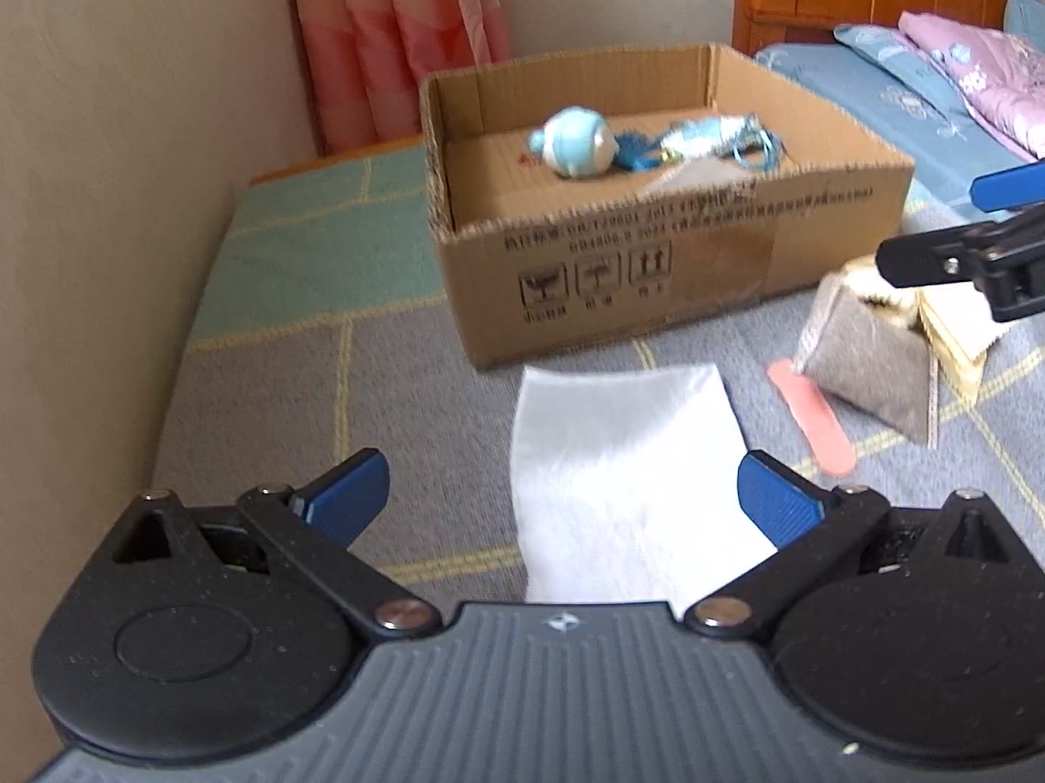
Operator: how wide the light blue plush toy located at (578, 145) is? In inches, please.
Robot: 1.8 inches
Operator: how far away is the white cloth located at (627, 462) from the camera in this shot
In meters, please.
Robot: 0.211 meters
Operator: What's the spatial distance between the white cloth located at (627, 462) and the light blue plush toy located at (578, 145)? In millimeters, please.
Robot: 204 millimeters
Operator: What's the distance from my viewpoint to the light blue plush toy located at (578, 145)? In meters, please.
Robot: 0.326 meters
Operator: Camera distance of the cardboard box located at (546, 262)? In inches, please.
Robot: 8.8 inches
